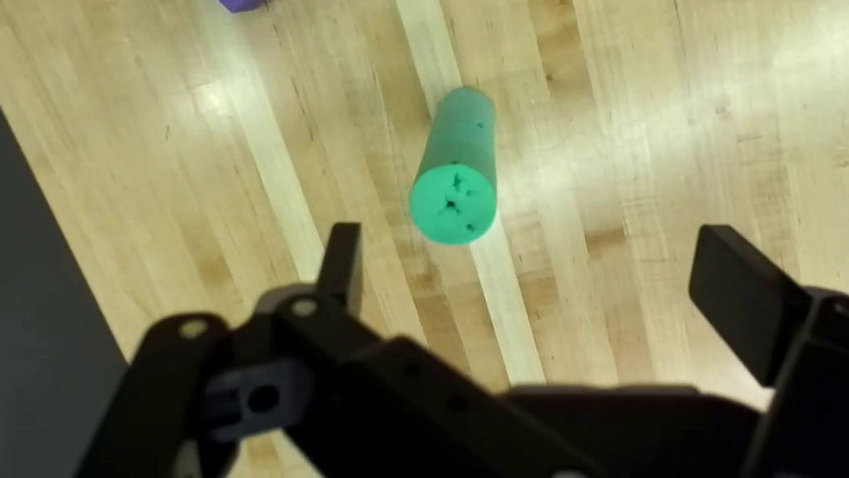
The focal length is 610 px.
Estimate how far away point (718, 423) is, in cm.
8.8
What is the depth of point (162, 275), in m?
0.481
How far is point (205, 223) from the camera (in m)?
0.461
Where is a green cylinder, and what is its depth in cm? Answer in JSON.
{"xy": [453, 190], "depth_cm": 25.8}
